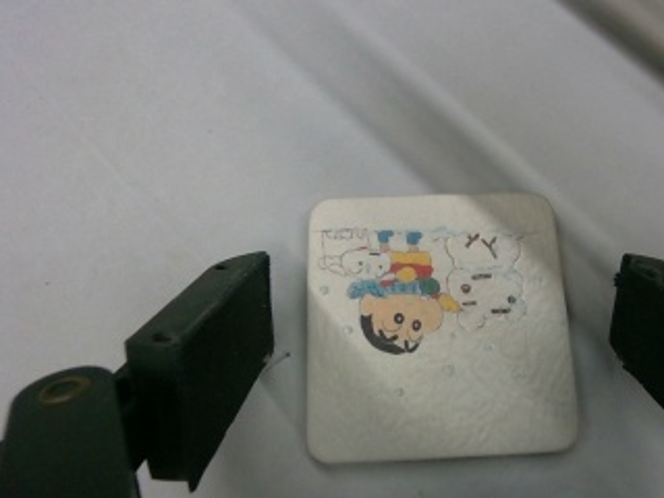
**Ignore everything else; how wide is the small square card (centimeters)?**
My estimate is 5.8 centimetres.

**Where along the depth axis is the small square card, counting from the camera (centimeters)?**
Around 10.0 centimetres.

